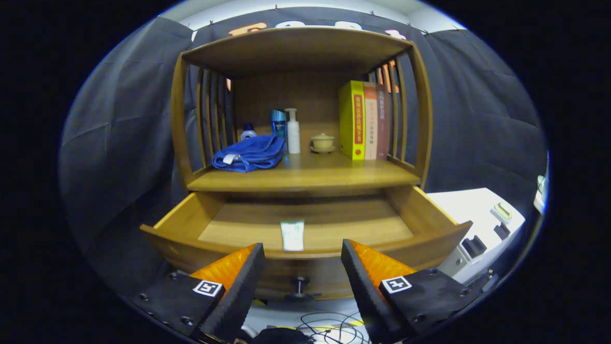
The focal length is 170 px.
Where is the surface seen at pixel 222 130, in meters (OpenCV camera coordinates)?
(-0.314, -0.183, 0.574)

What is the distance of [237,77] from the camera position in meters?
0.589

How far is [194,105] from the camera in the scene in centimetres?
89.0

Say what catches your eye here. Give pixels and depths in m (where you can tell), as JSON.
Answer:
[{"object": "countertop", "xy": [308, 178], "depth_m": 0.388}, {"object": "white pump bottle", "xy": [293, 131], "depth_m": 0.658}, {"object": "white box", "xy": [476, 212]}, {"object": "blue cap", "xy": [248, 131], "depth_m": 0.659}, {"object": "small round knob", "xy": [300, 283]}, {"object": "lid", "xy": [322, 137], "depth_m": 0.632}]

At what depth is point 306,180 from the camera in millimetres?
378

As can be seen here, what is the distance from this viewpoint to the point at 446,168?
881mm

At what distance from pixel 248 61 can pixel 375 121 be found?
50.0cm

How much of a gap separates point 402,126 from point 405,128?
0.011 meters

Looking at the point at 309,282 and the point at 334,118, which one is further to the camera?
the point at 334,118

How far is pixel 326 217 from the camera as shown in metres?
0.433

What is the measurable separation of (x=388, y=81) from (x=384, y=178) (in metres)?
0.433

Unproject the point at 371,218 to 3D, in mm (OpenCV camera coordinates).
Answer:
(178, 139, 413)

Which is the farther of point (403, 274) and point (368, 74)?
point (368, 74)

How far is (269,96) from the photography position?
0.651 m

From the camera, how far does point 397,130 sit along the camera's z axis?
473 millimetres

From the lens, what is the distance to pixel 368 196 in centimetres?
53.3

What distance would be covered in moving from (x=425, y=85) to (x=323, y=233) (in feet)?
1.575

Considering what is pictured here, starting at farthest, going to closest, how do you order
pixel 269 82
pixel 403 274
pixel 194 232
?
1. pixel 269 82
2. pixel 194 232
3. pixel 403 274
